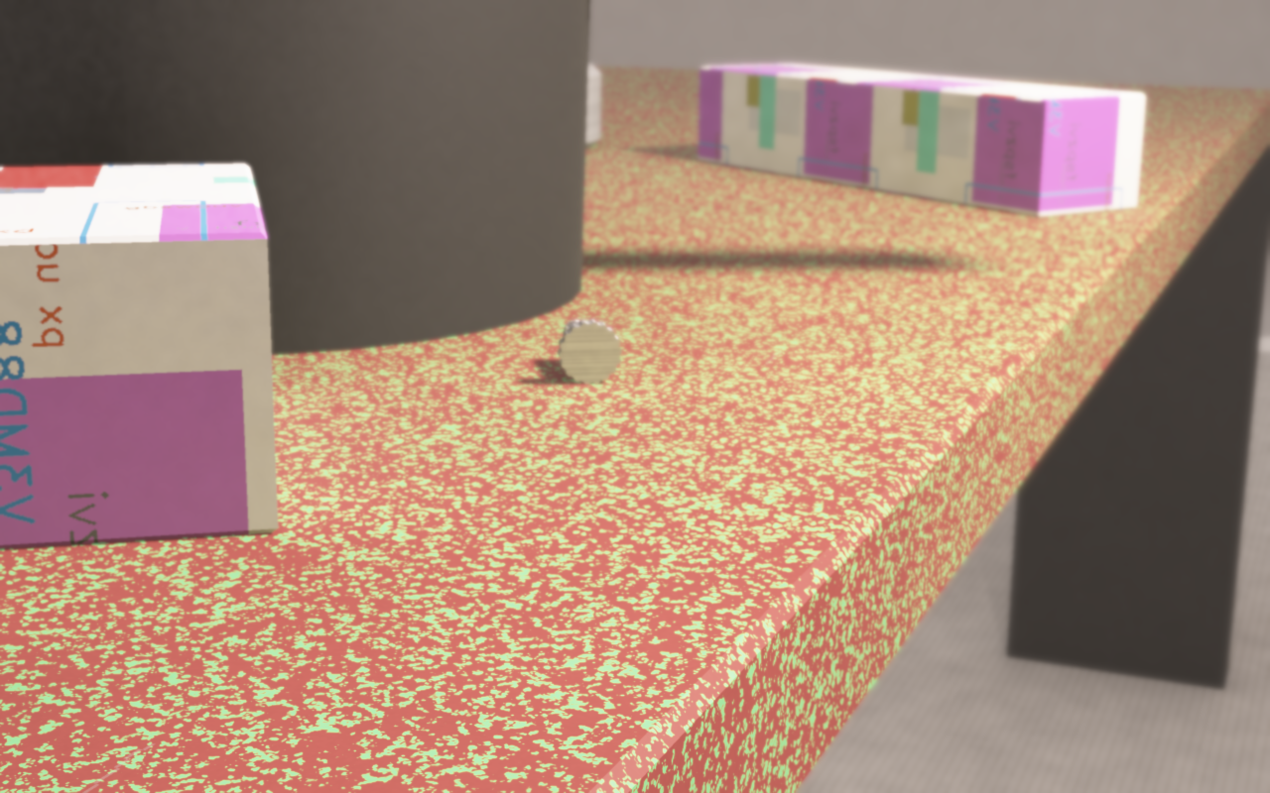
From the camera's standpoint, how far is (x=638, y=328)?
1.293ft

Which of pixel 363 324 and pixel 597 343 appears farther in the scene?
pixel 363 324

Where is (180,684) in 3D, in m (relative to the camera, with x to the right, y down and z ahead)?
(-0.050, 0.032, 0.200)

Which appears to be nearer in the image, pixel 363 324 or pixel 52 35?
pixel 52 35

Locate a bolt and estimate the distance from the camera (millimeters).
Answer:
(588, 351), 340 millimeters

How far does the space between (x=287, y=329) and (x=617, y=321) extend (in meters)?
0.08

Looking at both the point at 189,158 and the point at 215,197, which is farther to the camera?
the point at 189,158

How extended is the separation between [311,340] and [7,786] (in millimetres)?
197

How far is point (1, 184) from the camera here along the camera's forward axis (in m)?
0.29

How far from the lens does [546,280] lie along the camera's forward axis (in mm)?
406

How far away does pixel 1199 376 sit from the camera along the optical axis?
2.36 m

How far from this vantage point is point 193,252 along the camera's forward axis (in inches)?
9.45

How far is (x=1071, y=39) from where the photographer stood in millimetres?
4287

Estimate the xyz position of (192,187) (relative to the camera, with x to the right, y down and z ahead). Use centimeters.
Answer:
(-7.0, -3.3, 28.7)

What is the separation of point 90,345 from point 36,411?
0.01 meters

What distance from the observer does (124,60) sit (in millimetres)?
345

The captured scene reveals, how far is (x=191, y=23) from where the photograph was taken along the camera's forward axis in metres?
0.34

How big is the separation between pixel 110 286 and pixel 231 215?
2.5cm
